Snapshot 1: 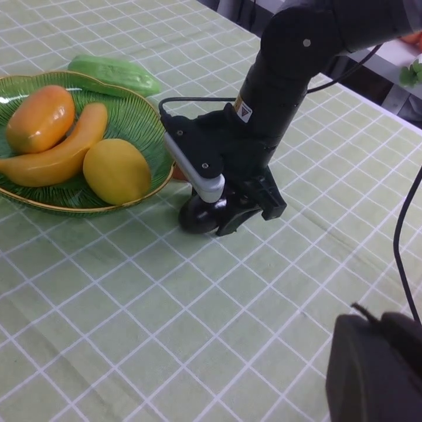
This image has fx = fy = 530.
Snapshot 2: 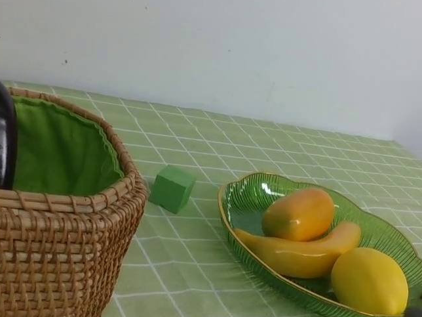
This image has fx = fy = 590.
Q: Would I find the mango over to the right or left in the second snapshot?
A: Right.
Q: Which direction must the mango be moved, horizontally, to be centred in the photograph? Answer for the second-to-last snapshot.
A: Right.
